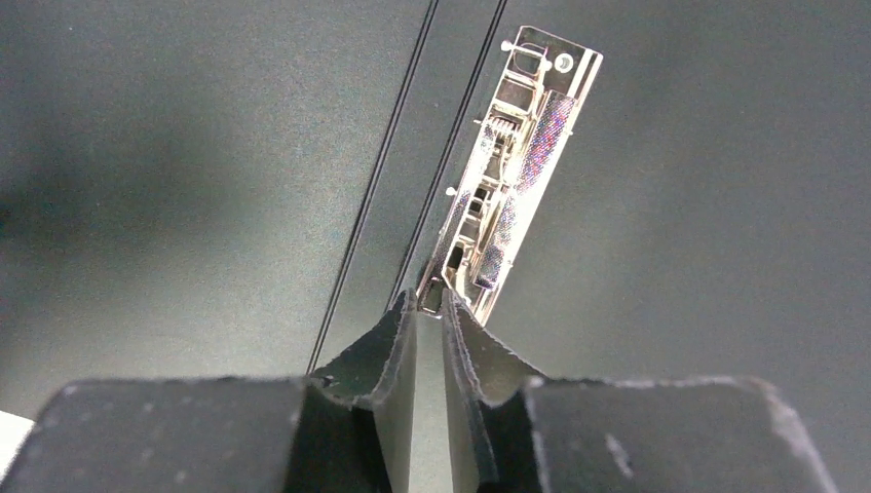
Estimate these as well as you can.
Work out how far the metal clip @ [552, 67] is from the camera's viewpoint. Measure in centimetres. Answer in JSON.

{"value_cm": 14.3}

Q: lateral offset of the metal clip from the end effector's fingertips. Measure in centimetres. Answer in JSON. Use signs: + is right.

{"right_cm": 4.0}

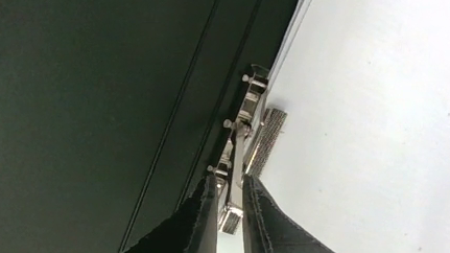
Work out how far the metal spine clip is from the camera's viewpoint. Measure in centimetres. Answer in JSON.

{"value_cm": 23.0}

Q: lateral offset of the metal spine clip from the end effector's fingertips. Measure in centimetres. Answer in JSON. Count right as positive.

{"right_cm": 1.1}

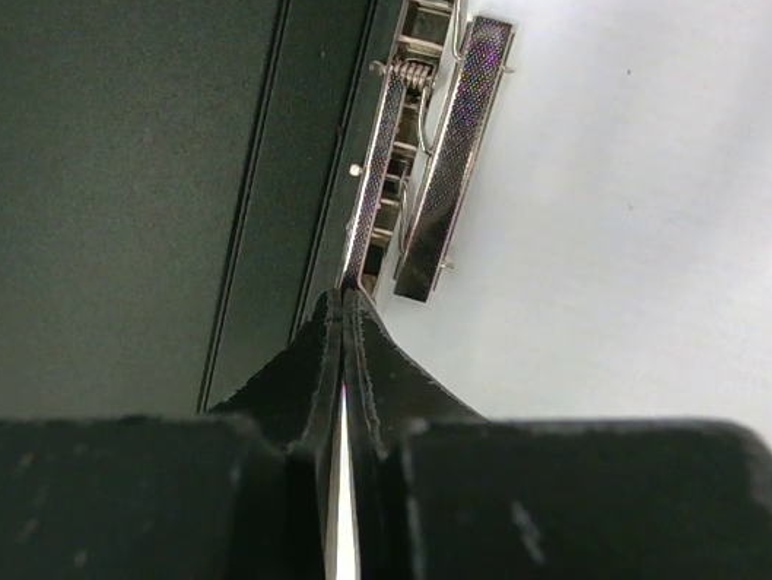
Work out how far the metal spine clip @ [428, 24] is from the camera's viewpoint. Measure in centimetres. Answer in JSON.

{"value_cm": 14.2}

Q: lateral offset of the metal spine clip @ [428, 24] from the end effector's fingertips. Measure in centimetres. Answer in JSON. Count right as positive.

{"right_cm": 1.9}

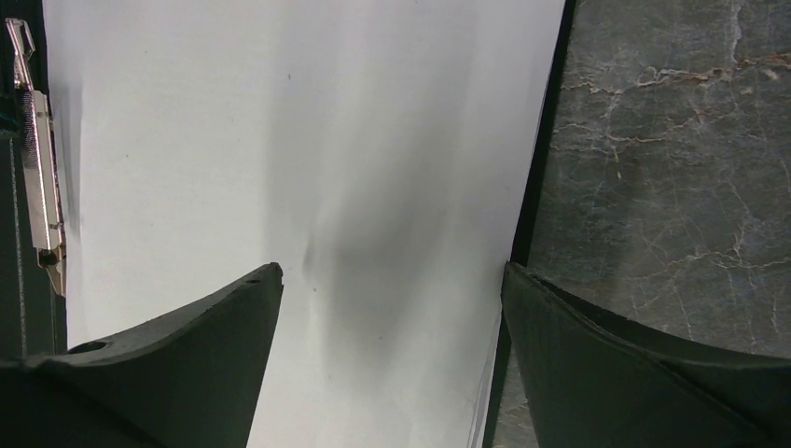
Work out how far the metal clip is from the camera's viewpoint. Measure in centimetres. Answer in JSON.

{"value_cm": 19.0}

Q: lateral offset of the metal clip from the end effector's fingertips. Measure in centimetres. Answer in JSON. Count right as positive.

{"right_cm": -16.8}

